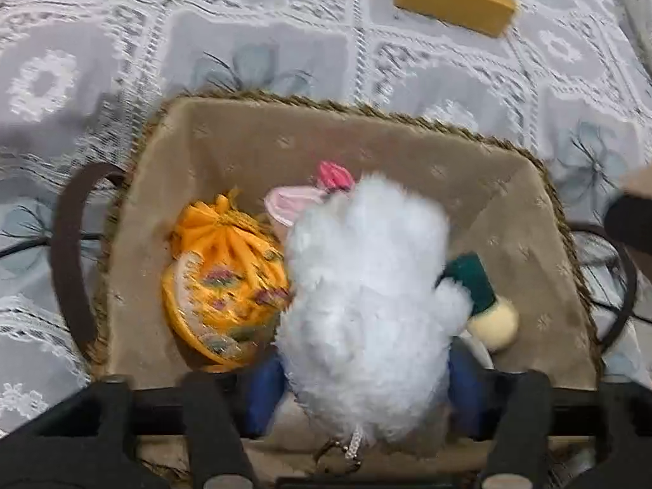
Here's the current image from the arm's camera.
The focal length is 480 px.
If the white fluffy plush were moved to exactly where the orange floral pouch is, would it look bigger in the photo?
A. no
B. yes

A

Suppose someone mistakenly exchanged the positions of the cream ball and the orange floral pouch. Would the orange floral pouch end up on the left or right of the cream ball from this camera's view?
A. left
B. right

B

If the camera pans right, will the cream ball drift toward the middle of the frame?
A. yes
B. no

A

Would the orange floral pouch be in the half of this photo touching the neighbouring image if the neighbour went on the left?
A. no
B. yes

B

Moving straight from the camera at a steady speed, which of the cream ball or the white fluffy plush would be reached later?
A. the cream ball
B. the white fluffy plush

A

